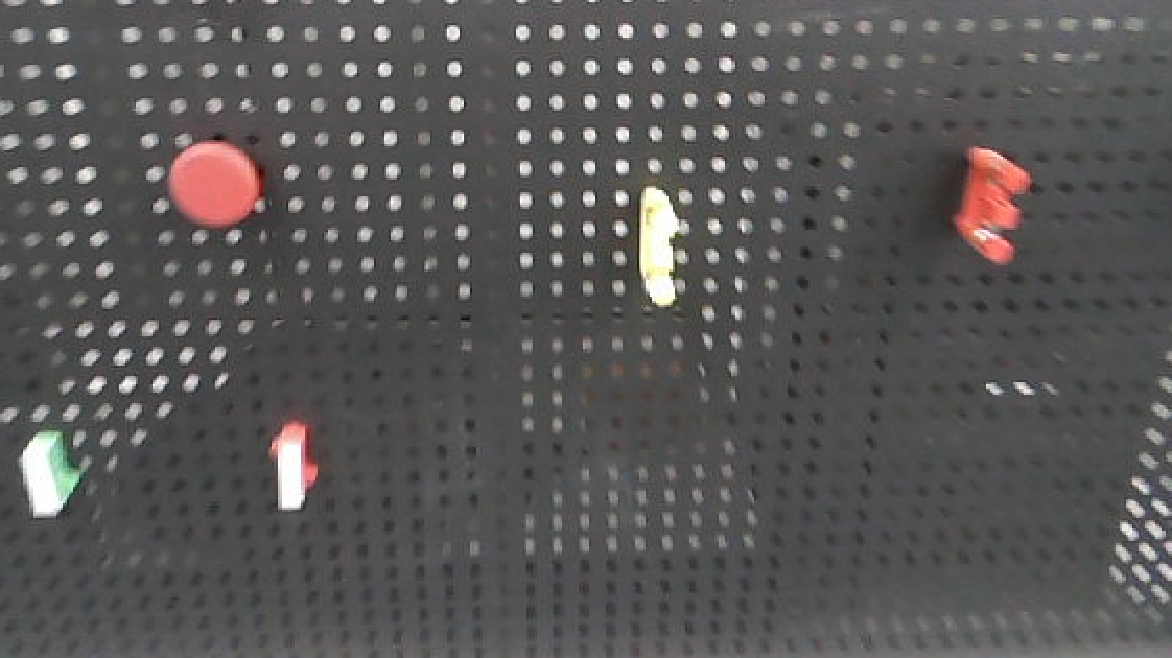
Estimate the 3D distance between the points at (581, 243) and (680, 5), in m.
0.123
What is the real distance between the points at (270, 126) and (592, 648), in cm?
36.3
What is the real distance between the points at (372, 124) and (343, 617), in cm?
29.8
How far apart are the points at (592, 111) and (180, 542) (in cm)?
33.6
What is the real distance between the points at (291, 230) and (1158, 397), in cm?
47.9
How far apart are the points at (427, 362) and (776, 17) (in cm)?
24.4
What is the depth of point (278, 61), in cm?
47.6
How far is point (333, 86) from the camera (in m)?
0.480
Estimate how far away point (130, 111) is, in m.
0.484
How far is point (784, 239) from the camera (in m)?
0.525
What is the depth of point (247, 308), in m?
0.526
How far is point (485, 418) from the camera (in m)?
0.565
